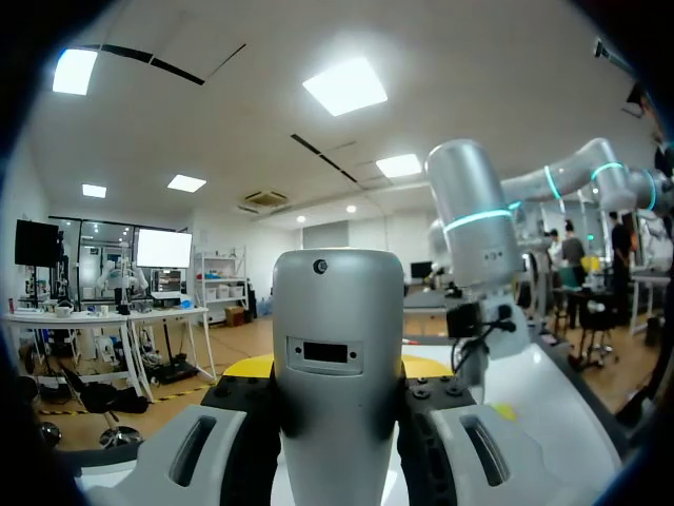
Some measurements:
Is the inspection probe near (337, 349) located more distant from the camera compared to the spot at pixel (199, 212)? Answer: No.
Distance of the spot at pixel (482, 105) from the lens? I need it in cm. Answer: 159.5
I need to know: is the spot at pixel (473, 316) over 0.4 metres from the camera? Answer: No.
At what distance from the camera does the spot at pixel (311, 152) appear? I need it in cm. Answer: 273.6
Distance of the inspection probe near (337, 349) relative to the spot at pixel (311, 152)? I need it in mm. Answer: 3082
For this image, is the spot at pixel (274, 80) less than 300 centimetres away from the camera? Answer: Yes.
